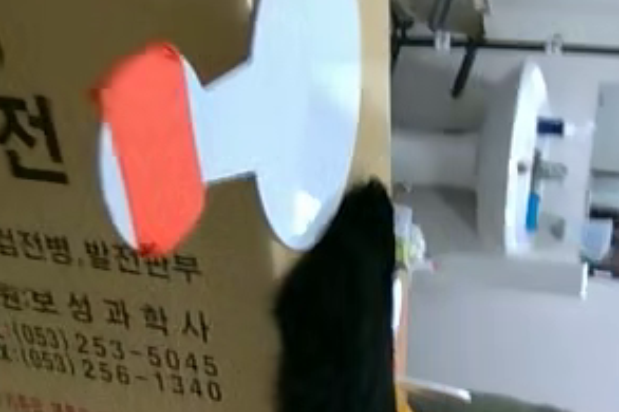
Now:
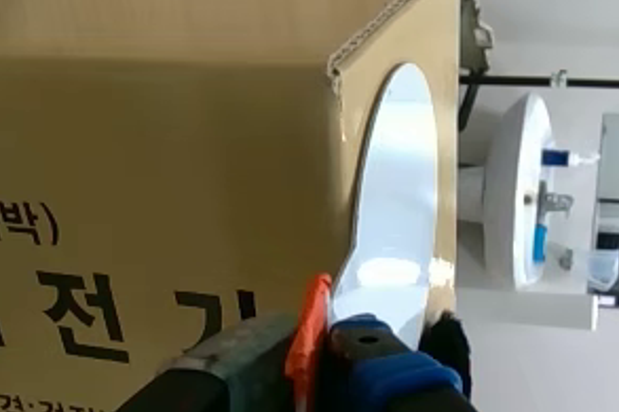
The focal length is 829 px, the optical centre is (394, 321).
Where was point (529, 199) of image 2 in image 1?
[523, 167]
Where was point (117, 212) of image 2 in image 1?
[52, 32]
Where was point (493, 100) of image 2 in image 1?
[490, 67]
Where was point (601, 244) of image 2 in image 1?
[594, 215]
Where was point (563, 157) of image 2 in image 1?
[558, 126]
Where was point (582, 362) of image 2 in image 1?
[572, 332]
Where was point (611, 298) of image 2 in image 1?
[607, 272]
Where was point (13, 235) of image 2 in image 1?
out of view
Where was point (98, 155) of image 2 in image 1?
out of view
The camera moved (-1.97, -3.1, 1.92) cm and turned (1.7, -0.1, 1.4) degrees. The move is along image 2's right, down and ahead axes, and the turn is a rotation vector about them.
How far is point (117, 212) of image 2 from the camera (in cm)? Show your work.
Same point in image 1: (52, 32)
Lens distortion: small
With the camera's turn undone = (52, 32) rotated by (-1.7, 0.1, -1.4) degrees = (50, 68)
Disparity in y = 68 − 212 = -144 px
Pixels from centre = 68 − 321 = -253 px
Depth = (focal length × move down − pixels from centre × move ahead) / disparity = (829 × (-3.1) − (-253) × 1.92) / (-144) = (-2569.9 − (-485.76)) / (-144) = -2084.14 / (-144) = 14.5 cm
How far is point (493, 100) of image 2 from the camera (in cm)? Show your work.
Same point in image 1: (490, 67)
Lens distortion: small
With the camera's turn undone = (490, 67) rotated by (-1.7, 0.1, -1.4) degrees = (485, 91)
Disparity in y = 91 − 100 = -9 px, too small to triangulate
Depth by eye ≈ 249.0 cm
